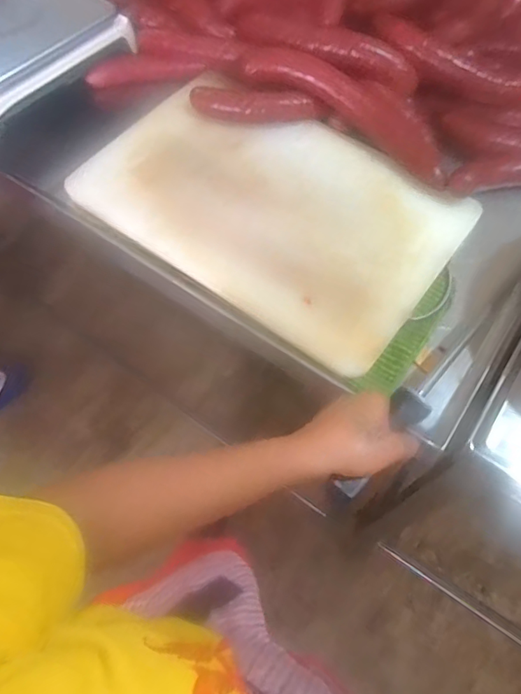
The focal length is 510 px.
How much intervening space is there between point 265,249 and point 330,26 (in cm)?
31.9

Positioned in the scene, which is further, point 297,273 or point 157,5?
point 157,5

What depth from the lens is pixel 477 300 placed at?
1.937 ft

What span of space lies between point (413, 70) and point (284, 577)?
1.088 meters

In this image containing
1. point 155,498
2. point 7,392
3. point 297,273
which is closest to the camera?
point 155,498

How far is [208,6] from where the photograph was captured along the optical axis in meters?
0.705

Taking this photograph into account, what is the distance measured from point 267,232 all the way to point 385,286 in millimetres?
153

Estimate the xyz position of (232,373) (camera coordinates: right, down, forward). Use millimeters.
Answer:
(-78, 74, 1432)

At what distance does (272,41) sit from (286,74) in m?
0.054

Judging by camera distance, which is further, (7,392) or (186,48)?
(7,392)

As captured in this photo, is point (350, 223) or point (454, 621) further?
point (454, 621)

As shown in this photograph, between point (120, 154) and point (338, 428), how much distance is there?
0.464 meters

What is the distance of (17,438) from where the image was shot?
1.421 metres

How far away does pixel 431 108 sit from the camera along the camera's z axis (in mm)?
688

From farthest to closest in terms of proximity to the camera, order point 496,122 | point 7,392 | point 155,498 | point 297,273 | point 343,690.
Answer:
point 7,392 → point 343,690 → point 496,122 → point 297,273 → point 155,498

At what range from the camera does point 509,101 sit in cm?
67.0

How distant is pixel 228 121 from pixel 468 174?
1.035 feet

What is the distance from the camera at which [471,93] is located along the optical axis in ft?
2.172

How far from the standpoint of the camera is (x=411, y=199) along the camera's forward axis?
2.055 feet

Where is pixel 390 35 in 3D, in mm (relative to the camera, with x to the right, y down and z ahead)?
(170, -408, 669)

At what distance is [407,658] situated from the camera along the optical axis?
118.2 centimetres

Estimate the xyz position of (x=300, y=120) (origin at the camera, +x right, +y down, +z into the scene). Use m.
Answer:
(0.054, -0.305, 0.686)

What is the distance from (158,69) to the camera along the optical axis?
2.448ft
